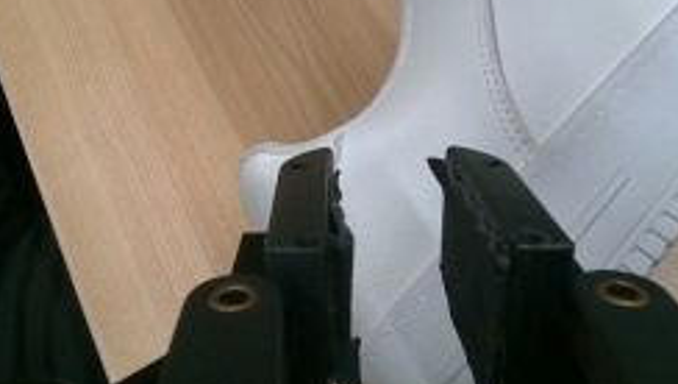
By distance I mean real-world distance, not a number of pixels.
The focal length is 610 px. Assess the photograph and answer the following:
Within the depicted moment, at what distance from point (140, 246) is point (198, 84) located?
0.072 m

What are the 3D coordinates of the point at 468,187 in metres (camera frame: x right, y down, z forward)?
(0.019, -0.001, 0.090)

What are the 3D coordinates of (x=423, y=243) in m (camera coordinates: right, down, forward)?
(0.020, 0.012, 0.146)

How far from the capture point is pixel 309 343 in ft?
0.257

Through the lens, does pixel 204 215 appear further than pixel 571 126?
Yes

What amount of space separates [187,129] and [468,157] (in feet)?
0.565

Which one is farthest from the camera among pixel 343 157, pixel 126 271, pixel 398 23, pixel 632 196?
pixel 398 23

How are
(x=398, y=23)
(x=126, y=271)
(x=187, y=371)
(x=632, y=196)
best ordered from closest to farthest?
(x=187, y=371), (x=632, y=196), (x=126, y=271), (x=398, y=23)

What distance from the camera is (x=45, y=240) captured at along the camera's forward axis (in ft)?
1.108

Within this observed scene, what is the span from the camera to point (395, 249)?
0.148 meters

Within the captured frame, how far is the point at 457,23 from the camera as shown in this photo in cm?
15.8

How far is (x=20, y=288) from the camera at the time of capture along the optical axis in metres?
0.323

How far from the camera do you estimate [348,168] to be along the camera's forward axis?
15.6cm

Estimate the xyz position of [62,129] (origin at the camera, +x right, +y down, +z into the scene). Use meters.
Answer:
(-0.117, -0.027, 0.254)

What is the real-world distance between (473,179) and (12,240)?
32.0 cm

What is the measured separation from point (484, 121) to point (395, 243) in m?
0.037

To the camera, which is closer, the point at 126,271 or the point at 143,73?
the point at 126,271

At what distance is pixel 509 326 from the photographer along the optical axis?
0.247 ft

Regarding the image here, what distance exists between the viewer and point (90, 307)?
0.227 meters

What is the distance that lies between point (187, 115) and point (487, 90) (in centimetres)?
14.4

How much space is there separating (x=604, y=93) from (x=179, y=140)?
0.166 m

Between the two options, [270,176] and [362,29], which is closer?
[270,176]

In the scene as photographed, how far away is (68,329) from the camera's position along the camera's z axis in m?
0.313
